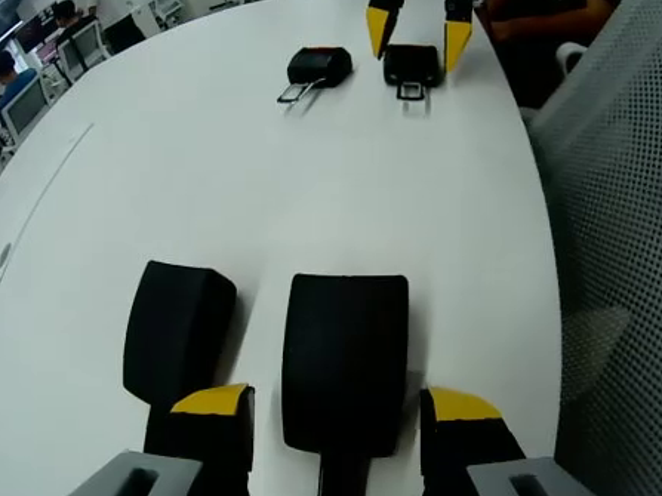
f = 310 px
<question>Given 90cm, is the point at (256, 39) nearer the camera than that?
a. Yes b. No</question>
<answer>a</answer>
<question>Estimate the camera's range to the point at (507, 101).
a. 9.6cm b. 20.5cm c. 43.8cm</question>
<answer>b</answer>
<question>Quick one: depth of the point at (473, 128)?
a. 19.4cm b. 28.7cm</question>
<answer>a</answer>
